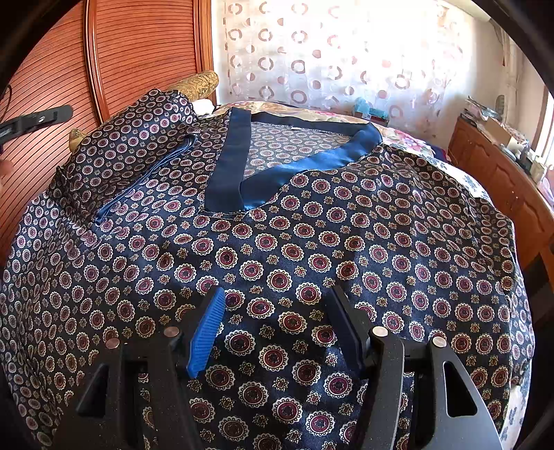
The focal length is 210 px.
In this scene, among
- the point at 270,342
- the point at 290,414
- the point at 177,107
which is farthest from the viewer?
the point at 177,107

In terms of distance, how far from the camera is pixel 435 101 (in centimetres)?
126.7

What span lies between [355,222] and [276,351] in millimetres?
124

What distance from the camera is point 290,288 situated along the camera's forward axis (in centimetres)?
14.6

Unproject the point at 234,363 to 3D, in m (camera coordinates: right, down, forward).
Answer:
(-0.026, 0.078, 0.111)

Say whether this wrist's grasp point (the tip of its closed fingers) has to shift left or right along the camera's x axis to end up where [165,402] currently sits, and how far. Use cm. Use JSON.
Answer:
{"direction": "left", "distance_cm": 3.3}

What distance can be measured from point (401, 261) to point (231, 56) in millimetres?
2329

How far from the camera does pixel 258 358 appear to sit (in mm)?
114

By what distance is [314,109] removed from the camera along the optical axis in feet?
5.895

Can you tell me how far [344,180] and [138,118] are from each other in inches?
12.51

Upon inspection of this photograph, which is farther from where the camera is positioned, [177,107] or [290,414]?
[177,107]

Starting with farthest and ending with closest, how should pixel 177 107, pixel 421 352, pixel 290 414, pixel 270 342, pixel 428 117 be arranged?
pixel 428 117 → pixel 177 107 → pixel 270 342 → pixel 290 414 → pixel 421 352

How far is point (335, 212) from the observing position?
19.0 centimetres

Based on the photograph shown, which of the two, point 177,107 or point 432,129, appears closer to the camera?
point 177,107

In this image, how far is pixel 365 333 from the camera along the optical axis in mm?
75

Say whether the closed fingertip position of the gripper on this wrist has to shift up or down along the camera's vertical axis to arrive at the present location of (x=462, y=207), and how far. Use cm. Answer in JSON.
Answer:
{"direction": "up", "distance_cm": 7.0}

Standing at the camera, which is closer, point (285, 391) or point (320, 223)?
point (285, 391)

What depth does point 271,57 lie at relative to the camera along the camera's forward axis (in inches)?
59.07

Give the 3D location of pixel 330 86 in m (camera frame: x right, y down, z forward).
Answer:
(0.472, -1.346, 1.587)

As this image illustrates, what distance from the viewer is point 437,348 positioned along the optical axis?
5.9cm

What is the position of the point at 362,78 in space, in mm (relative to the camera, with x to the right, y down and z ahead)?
(746, -1389, 1433)

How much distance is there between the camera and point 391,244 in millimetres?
167

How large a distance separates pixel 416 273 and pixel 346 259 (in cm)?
6.3

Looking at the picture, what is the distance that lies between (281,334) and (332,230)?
97mm

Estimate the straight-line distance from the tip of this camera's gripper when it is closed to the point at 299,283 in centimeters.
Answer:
2.4

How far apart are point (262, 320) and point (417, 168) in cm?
26.8

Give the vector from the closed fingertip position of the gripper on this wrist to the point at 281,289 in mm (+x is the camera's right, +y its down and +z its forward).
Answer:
(1, 1, 16)
